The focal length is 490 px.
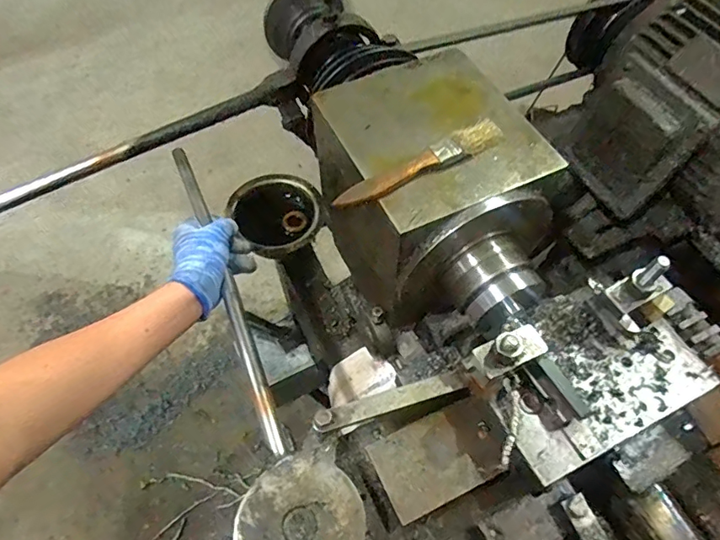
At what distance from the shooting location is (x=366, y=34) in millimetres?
582

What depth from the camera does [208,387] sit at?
1378mm

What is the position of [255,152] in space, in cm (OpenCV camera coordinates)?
(-39.9, -44.7, 188.8)

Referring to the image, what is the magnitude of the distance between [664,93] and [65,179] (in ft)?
2.104

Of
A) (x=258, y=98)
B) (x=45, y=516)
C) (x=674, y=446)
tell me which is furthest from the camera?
(x=45, y=516)

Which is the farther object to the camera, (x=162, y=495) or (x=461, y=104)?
(x=162, y=495)

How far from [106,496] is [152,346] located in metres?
1.032

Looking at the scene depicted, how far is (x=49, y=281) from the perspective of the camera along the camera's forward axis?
5.180 ft

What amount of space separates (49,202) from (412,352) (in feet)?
5.352

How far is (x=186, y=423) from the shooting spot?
131.8 cm

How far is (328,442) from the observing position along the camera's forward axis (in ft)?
1.360

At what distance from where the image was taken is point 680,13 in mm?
546

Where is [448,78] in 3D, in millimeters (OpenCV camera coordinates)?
(81, -175, 454)

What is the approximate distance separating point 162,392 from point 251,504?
1100 mm

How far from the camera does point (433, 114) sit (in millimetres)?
433

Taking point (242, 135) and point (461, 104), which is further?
point (242, 135)

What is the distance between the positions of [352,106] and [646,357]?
0.332 metres

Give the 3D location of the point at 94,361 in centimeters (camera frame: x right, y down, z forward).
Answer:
(-22.0, 7.6, 40.6)

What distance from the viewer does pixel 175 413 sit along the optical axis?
4.384 ft

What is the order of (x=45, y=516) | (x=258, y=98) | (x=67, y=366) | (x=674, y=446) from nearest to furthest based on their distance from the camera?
(x=67, y=366) → (x=674, y=446) → (x=258, y=98) → (x=45, y=516)

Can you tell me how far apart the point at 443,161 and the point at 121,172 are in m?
1.644

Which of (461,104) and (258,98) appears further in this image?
(258,98)

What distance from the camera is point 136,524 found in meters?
1.192
